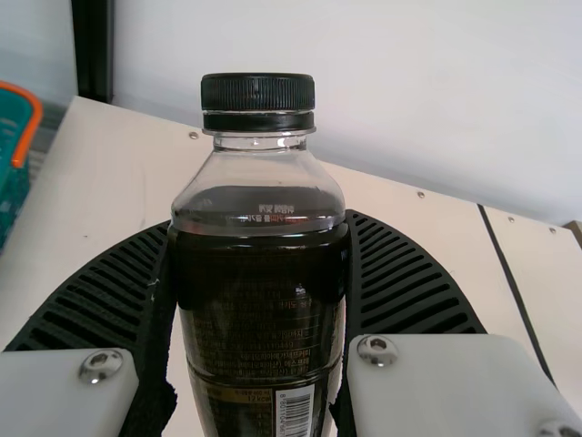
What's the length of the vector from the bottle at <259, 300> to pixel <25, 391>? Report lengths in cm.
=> Approx. 5.4 centimeters
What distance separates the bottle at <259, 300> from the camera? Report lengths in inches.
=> Approx. 3.9 inches
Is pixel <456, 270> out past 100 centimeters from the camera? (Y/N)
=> N
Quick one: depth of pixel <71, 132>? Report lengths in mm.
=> Approx. 462 millimeters
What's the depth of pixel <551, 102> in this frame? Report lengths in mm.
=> Approx. 598 millimeters
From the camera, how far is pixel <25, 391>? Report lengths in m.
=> Approx. 0.061 meters
